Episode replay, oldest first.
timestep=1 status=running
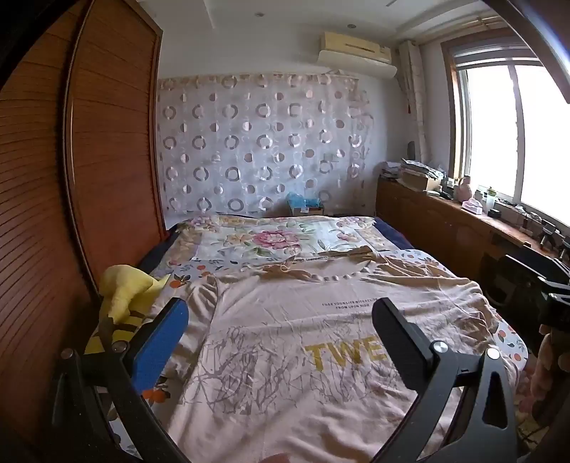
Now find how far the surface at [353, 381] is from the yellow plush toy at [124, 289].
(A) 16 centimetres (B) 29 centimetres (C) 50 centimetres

C

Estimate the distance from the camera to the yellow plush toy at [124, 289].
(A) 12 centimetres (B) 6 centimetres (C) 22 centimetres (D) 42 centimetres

D

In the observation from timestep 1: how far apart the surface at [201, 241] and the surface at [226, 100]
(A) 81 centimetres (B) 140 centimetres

B

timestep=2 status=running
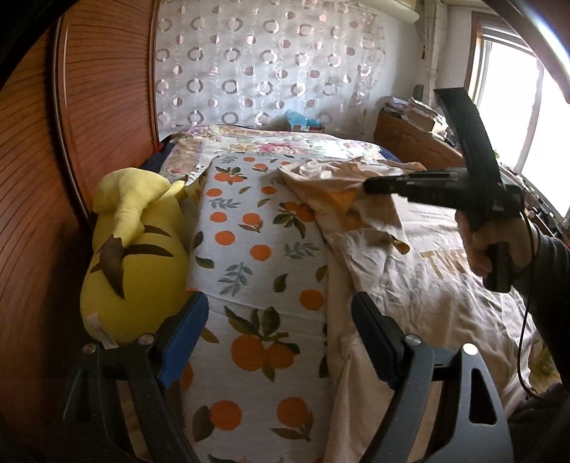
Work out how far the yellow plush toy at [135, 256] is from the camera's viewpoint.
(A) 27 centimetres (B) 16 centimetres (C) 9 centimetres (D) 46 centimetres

A

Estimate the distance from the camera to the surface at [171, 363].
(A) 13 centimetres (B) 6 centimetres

B

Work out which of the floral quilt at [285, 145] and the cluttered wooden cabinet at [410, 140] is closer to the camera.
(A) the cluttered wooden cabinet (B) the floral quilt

B

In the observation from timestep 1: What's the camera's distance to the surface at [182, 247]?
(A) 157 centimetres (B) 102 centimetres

B

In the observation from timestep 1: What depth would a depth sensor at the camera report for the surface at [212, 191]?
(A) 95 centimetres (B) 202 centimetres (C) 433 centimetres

B

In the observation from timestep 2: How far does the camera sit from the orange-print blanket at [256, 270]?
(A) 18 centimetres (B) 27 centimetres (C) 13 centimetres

A

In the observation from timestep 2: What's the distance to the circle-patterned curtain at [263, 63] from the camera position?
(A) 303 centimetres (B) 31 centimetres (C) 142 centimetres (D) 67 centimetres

C

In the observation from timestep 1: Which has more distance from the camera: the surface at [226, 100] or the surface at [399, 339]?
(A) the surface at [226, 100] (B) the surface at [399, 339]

A

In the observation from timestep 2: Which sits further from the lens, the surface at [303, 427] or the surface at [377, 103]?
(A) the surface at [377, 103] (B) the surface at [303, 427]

A

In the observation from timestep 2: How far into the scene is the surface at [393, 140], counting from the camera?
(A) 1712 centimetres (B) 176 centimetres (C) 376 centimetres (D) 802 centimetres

B

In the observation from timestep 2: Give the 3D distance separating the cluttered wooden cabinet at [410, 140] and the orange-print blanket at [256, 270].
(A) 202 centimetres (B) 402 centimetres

A

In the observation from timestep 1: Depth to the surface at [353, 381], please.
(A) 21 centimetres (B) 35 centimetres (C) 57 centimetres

A

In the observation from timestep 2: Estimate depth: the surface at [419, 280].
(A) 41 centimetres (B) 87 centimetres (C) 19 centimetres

C

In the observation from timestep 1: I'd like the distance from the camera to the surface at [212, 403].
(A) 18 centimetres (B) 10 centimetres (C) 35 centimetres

A

